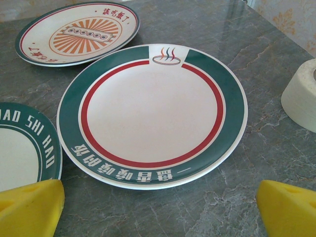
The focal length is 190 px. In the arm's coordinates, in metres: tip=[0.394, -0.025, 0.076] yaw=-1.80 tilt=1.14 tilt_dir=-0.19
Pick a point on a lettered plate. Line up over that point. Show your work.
Lettered plate: at (20, 153)
Spot straight below the gripper: (167, 217)
Error right in the picture ≈ -0.130 m
Error up in the picture ≈ 0.053 m
Picture right, in the arm's axes = (cos(yaw), sin(yaw)) = (cos(-1.80), sin(-1.80)) = (-0.227, -0.974)
Picture up, in the arm's axes = (-sin(yaw), cos(yaw)) = (0.974, -0.227)
Move = error right × picture right + error up × picture up = -0.130 × (-0.227, -0.974) + 0.053 × (0.974, -0.227) = (0.081, 0.115) m
New position = tip + move = (0.394, -0.025) + (0.081, 0.115) = (0.475, 0.090) m
Distance to move = √(0.081² + 0.115²) = 0.141 m
Already lined up (within 0.02 m)? 0.141 ≥ 0.02, so no
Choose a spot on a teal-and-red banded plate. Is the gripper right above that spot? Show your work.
Teal-and-red banded plate: at (152, 113)
Spot straight below the gripper: (167, 217)
Error right in the picture ≈ -0.012 m
Error up in the picture ≈ 0.094 m
Picture right, in the arm's axes = (cos(yaw), sin(yaw)) = (cos(-1.80), sin(-1.80)) = (-0.227, -0.974)
Picture up, in the arm's axes = (-sin(yaw), cos(yaw)) = (0.974, -0.227)
Move = error right × picture right + error up × picture up = -0.012 × (-0.227, -0.974) + 0.094 × (0.974, -0.227) = (0.094, -0.010) m
New position = tip + move = (0.394, -0.025) + (0.094, -0.010) = (0.488, -0.035) m
Distance to move = √(0.094² + (-0.010)²) = 0.095 m
Lined up (within 0.02 m)? 0.095 ≥ 0.02, so no
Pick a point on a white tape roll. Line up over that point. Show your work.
White tape roll: at (302, 93)
Spot straight below the gripper: (167, 217)
Error right in the picture ≈ 0.122 m
Error up in the picture ≈ 0.089 m
Picture right, in the arm's axes = (cos(yaw), sin(yaw)) = (cos(-1.80), sin(-1.80)) = (-0.227, -0.974)
Picture up, in the arm's axes = (-sin(yaw), cos(yaw)) = (0.974, -0.227)
Move = error right × picture right + error up × picture up = 0.122 × (-0.227, -0.974) + 0.089 × (0.974, -0.227) = (0.059, -0.139) m
New position = tip + move = (0.394, -0.025) + (0.059, -0.139) = (0.453, -0.164) m
Distance to move = √(0.059² + (-0.139)²) = 0.151 m
Already lined up (within 0.02 m)? 0.151 ≥ 0.02, so no
